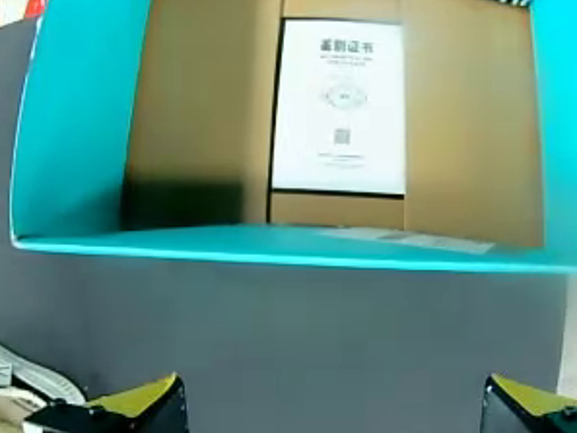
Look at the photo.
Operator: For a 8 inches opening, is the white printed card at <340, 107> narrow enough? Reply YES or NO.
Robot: YES
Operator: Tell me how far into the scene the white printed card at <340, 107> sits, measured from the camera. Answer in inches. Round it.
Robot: 14 inches
